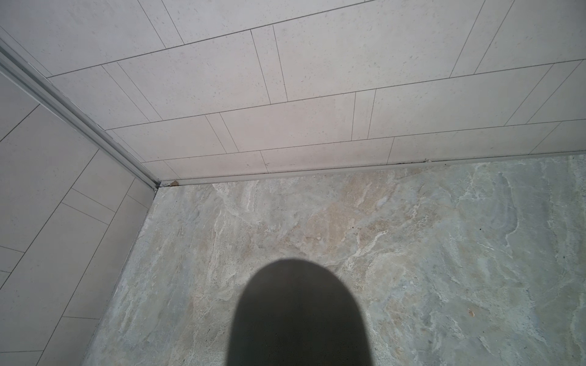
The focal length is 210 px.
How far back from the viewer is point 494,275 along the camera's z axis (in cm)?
37.4

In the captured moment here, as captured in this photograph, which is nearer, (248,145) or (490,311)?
(490,311)

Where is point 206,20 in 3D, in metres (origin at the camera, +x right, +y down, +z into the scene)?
(-0.124, -0.259, 0.329)

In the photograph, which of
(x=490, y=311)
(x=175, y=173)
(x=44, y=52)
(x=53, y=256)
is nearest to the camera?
(x=490, y=311)

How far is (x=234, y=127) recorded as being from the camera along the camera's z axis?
50.1 centimetres

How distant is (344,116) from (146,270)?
0.599 meters

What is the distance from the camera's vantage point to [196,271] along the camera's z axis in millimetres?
497

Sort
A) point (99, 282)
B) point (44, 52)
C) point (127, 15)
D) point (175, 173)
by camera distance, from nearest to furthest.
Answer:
point (127, 15) → point (44, 52) → point (99, 282) → point (175, 173)

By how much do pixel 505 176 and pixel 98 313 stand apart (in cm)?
103.3

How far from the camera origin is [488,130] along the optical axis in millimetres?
449

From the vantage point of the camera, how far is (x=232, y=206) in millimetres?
569

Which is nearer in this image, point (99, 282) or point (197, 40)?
point (197, 40)

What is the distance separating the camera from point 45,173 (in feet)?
1.469

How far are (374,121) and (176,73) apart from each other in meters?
0.422

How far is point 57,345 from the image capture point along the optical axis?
458 millimetres

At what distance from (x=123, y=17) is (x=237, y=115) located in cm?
22.9

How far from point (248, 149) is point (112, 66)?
30.9cm

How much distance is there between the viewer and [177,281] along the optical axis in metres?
0.496

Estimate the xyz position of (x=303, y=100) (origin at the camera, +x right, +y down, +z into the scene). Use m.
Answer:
(0.041, -0.183, 0.429)

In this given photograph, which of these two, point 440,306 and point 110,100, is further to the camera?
point 110,100

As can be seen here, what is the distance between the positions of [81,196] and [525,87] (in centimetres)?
96.6

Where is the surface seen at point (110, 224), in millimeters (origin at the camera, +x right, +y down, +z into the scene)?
(-484, 77, 573)

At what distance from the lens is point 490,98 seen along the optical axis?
0.393m
